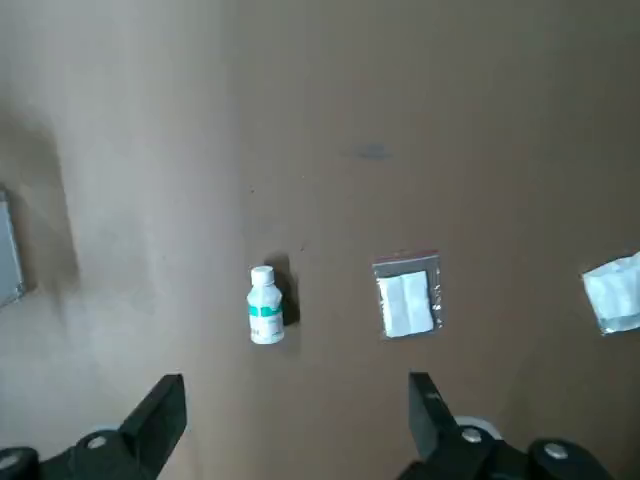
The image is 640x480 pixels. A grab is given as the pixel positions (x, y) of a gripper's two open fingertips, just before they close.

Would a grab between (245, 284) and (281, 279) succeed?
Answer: Yes

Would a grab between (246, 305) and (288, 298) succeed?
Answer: Yes

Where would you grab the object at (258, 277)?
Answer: [[244, 301], [289, 299]]

